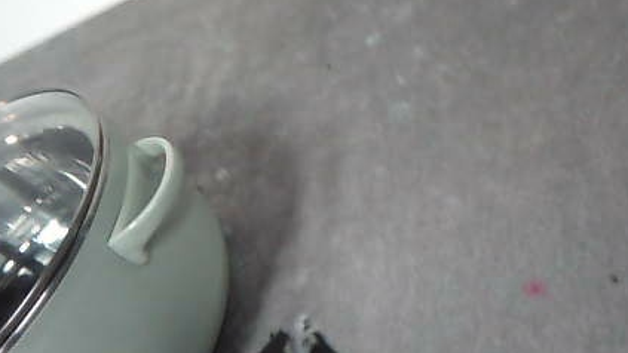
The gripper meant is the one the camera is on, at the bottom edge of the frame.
Query: how far is the pot at pixel (101, 337) in front of gripper along the direction its pointing
Roughly is fine. Tell me briefly.
Result: The pot at pixel (101, 337): 18 cm.
Query: Tell me the sideways distance I'd have to cover to line up with the pot at pixel (101, 337). Roughly is fine. Tell me briefly.
Result: About 10 cm to the left.
